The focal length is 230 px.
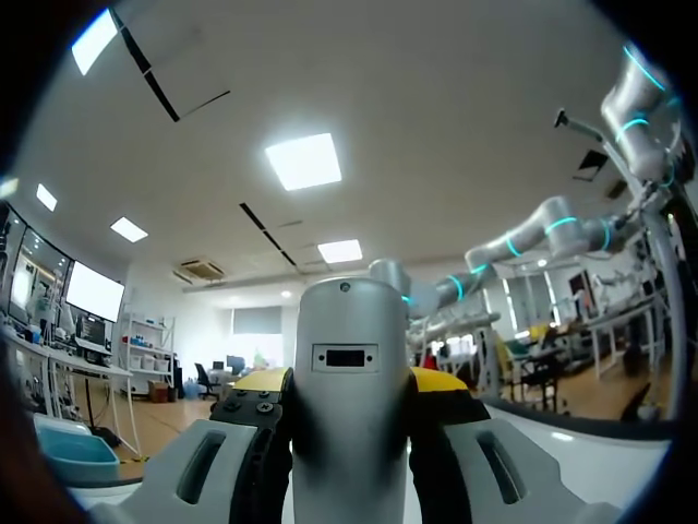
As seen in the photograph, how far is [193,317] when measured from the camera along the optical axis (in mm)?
4378

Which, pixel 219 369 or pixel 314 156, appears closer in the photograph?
pixel 314 156

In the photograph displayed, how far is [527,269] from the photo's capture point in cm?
402.7

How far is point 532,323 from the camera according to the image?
3.50 m

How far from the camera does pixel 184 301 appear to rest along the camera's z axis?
422.3cm

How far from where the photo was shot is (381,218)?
9.528ft

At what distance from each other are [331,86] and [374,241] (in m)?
2.35

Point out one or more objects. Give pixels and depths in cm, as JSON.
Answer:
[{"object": "inspection probe", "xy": [349, 415], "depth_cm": 7.1}]

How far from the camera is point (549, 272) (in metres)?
3.87

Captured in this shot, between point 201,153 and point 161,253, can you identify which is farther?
point 161,253

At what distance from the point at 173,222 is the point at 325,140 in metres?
2.26

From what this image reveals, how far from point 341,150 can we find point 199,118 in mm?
1323

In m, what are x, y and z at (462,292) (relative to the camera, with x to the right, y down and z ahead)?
(0.374, 0.075, 0.736)

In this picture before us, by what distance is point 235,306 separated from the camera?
5.19m

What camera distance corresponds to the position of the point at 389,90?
4.410ft

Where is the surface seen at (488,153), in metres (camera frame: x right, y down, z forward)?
(1.378, -1.210, 1.878)

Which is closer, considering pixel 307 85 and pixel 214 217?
pixel 307 85

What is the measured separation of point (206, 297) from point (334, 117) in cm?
485.8
